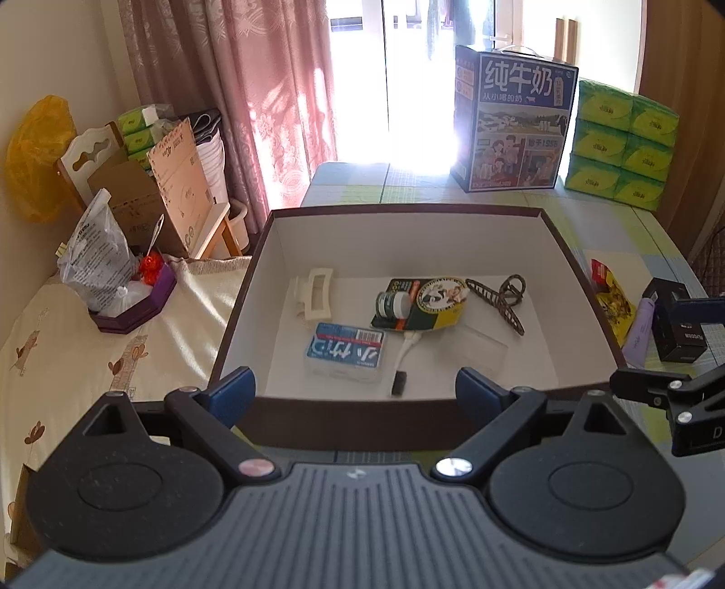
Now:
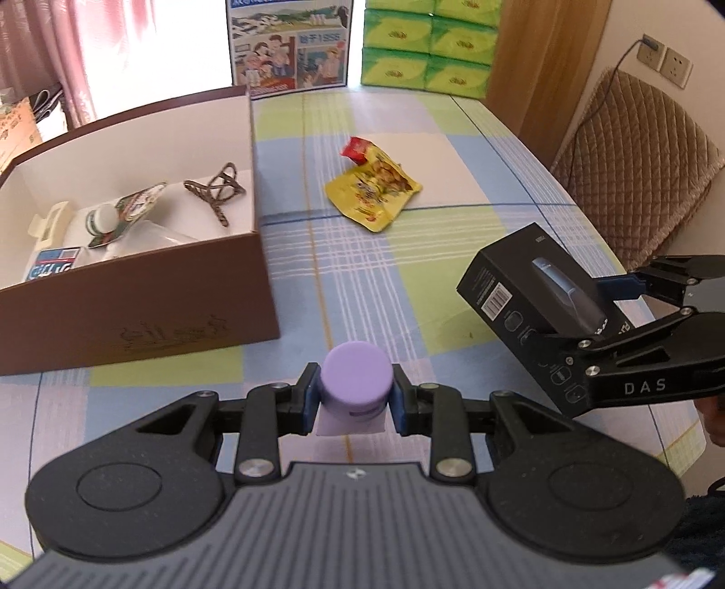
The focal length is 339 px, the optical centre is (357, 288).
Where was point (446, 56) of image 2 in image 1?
[633, 171]
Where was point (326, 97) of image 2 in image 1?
[544, 200]
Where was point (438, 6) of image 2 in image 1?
[632, 124]
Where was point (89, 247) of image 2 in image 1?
[378, 328]
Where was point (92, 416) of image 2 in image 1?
hidden
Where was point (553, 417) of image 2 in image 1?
on the gripper
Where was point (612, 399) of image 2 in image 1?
on the gripper
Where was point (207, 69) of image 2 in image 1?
[371, 122]
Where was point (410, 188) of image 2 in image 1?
[630, 310]
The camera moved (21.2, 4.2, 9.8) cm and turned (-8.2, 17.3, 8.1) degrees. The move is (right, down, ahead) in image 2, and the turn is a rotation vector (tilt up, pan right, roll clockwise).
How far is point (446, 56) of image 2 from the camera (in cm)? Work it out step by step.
Match in image 1: (633, 171)
Lens distortion: too large to triangulate
Estimated depth: about 53.4 cm
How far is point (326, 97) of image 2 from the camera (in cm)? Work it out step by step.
Match in image 1: (544, 200)
Lens distortion: too large to triangulate
Estimated depth: about 54.3 cm
